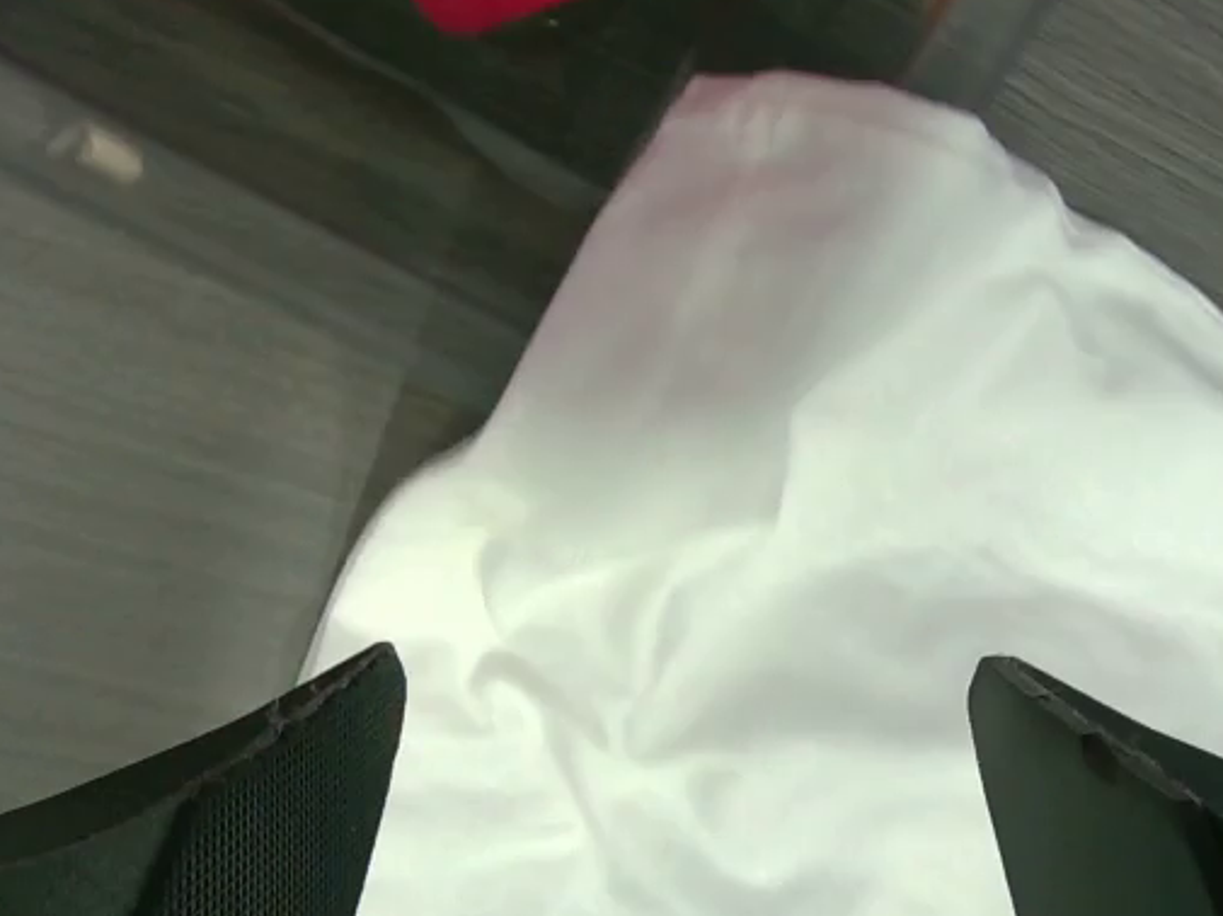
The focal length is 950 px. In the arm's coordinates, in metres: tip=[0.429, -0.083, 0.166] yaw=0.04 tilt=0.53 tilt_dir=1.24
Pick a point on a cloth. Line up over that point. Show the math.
Cloth: at (851, 425)
Going straight down, the gripper lands at: (594, 428)
Offset right in the image ≈ 0.080 m
Offset up in the image ≈ -0.003 m
Image right, in the arm's axes = (cos(yaw), sin(yaw)) = (cos(0.04), sin(0.04)) = (0.999, 0.040)
Image up, in the arm's axes = (-sin(yaw), cos(yaw)) = (-0.040, 0.999)
Move = offset right * image right + offset up * image up = 0.080 * (0.999, 0.040) + (-0.003) * (-0.040, 0.999) = (0.080, 0.000) m
Target = tip + move = (0.429, -0.083) + (0.080, 0.000) = (0.509, -0.083) m
Distance to move = sqrt(0.080^2 + 0.000^2) = 0.080 m
Lined up before moving (within 0.02 m)? 0.080 >= 0.02, so no
